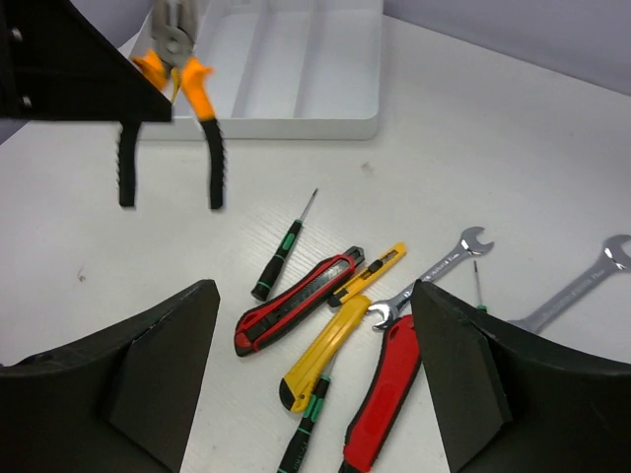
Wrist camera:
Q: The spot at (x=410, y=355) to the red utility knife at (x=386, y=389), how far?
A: 3.6 cm.
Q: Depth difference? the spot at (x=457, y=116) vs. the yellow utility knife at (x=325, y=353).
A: 12.4 cm.
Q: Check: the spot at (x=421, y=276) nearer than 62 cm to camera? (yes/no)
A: Yes.
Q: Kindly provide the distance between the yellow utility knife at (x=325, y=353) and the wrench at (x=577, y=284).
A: 24.9 cm.
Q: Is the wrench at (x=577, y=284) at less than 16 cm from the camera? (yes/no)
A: No.
